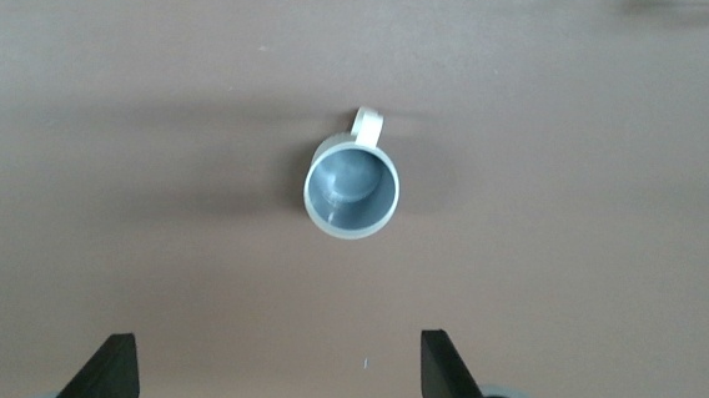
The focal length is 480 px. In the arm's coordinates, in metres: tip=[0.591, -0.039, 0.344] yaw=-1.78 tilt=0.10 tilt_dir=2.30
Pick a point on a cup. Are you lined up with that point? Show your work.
Cup: pixel (352, 179)
Where the gripper would land: (315, 167)
Offset right in the picture ≈ 0.036 m
Offset up in the picture ≈ -0.024 m
Picture right, in the arm's axes = (cos(yaw), sin(yaw)) = (cos(-1.78), sin(-1.78)) = (-0.208, -0.978)
Picture up, in the arm's axes = (-sin(yaw), cos(yaw)) = (0.978, -0.208)
Move = offset right × picture right + offset up × picture up = 0.036 × (-0.208, -0.978) + (-0.024) × (0.978, -0.208) = (-0.031, -0.030) m
Goal = tip + move = (0.591, -0.039) + (-0.031, -0.030) = (0.560, -0.069) m
Length of the move = √((-0.031)² + (-0.030)²) = 0.043 m
Lined up (within 0.02 m)? 0.043 ≥ 0.02, so no
